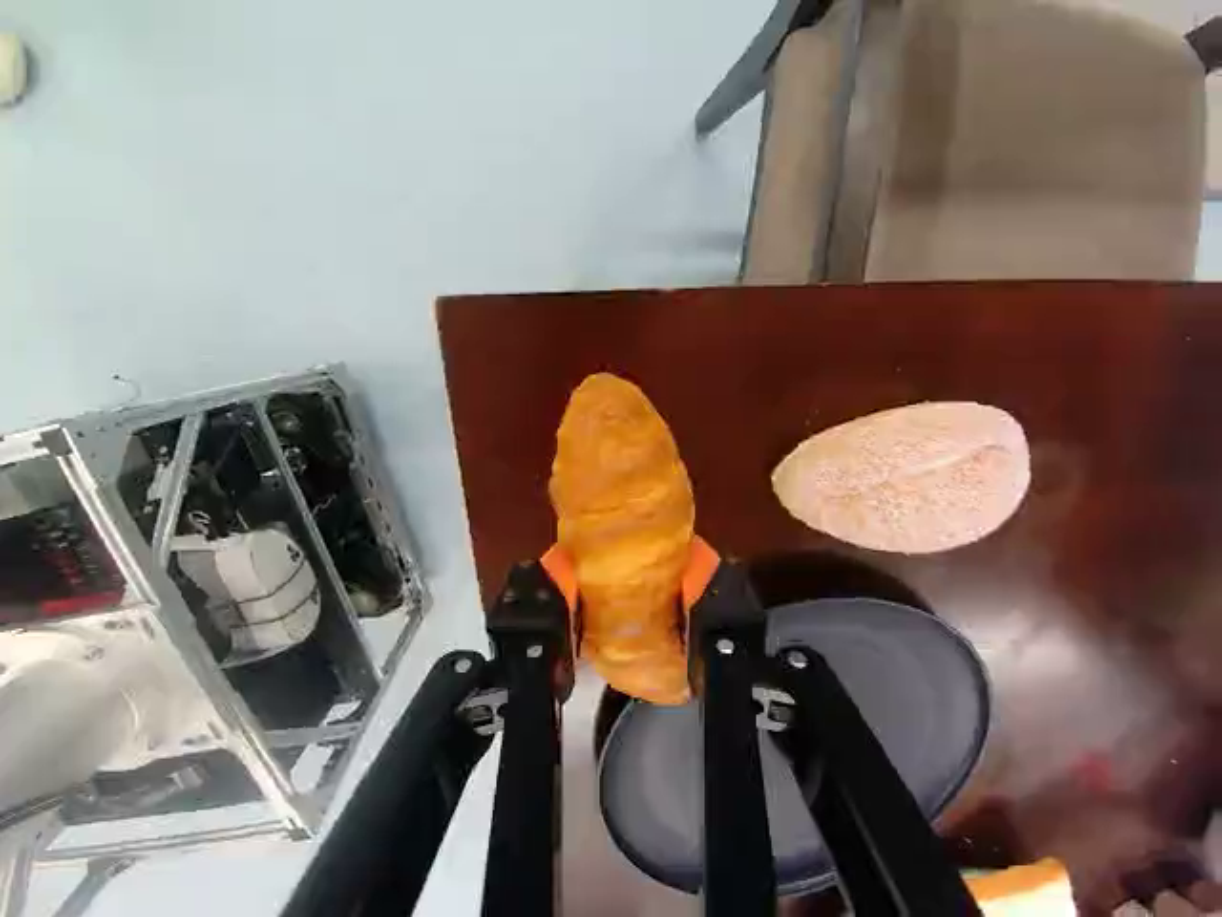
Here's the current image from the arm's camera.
Prompt: What's the grasp width for the seeded oval bread roll seen at column 919, row 478? Report lengths in centimetres. Answer in JSON.
Response: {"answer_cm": 6.1}

Prompt: i need the depth for the seeded oval bread roll seen at column 919, row 478
Report lengths in centimetres. Answer in JSON.
Response: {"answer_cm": 18.1}

